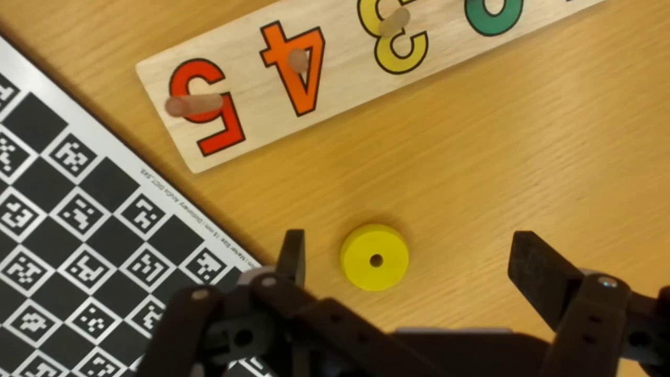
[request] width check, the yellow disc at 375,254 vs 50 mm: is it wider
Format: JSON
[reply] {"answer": false}
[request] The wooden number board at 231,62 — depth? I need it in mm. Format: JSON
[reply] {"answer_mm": 167}
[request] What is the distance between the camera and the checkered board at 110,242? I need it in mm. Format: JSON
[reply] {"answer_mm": 188}
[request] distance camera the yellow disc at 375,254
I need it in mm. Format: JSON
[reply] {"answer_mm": 206}
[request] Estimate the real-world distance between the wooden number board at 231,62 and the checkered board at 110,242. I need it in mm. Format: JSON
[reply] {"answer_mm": 106}
